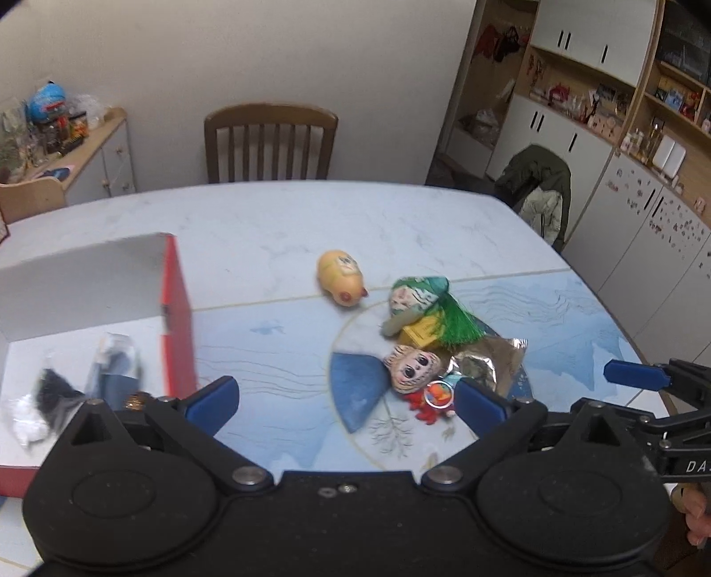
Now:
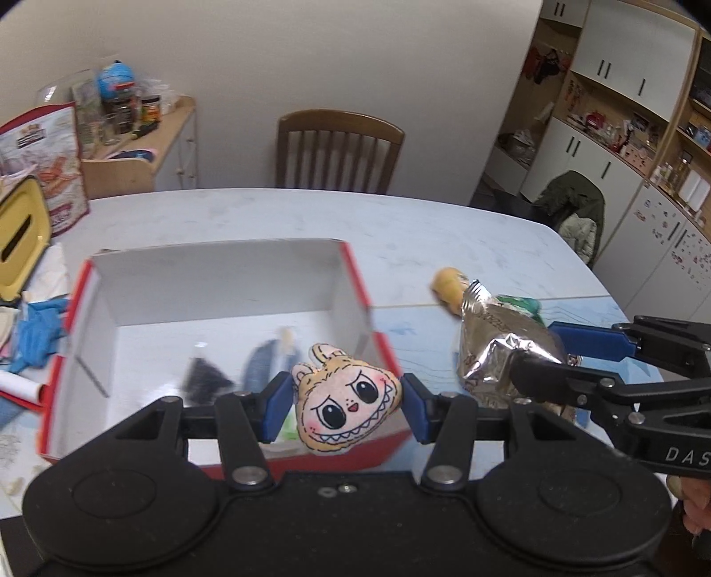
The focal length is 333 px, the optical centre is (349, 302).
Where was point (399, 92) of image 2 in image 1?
[332, 77]
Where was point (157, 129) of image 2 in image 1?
[82, 145]
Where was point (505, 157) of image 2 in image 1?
[469, 139]
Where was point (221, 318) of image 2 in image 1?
[86, 327]
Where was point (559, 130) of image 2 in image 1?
[522, 106]
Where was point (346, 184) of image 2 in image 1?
[283, 177]
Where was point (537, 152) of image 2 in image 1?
[501, 130]
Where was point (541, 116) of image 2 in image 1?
[503, 93]
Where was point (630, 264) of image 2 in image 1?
[606, 238]
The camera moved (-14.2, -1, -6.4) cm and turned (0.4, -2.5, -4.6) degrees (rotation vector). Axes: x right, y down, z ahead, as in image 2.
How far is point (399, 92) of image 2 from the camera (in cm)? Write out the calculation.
In image 1: (332, 77)
Lens distortion: too large to triangulate
Estimated depth: about 106.1 cm
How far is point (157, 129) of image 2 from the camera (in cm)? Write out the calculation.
In image 1: (82, 145)
Lens distortion: too large to triangulate
Estimated depth: about 70.6 cm
